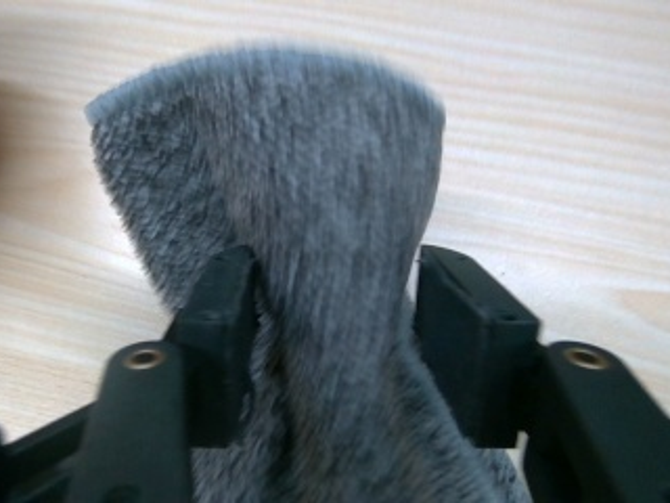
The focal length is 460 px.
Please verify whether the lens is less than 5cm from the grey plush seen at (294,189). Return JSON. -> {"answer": false}
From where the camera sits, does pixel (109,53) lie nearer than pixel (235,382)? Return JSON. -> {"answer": false}
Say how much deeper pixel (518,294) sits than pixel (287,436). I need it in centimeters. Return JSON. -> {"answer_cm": 6.1}
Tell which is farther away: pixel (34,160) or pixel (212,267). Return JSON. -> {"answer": "pixel (34,160)"}
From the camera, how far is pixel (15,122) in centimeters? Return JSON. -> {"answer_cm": 18.2}
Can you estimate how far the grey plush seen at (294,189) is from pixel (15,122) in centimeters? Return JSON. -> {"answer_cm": 15.2}
